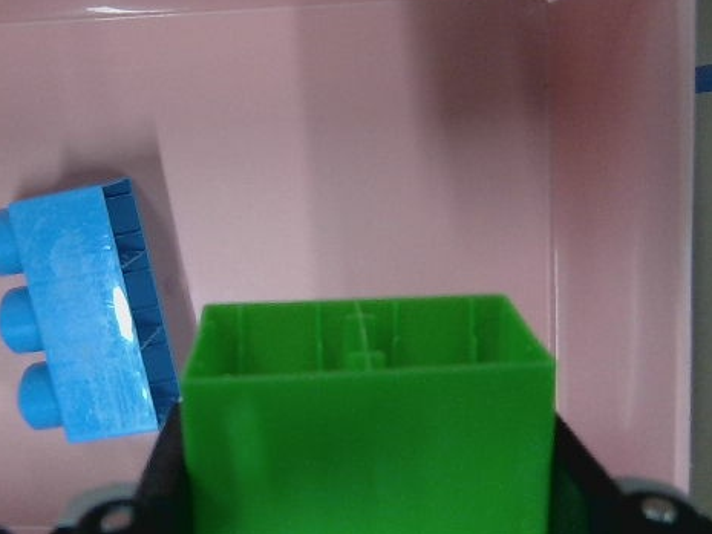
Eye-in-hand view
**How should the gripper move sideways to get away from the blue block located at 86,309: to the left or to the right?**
right

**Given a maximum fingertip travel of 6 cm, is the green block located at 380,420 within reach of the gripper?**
Yes.

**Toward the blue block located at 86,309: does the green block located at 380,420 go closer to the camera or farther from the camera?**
farther

